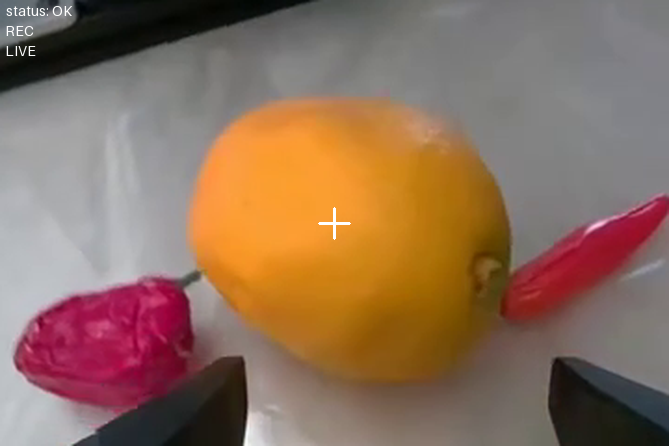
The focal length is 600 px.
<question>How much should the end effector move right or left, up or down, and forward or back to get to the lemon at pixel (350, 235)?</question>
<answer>That's 0.010 meters to the left, 0.028 meters up and 0.005 meters forward.</answer>
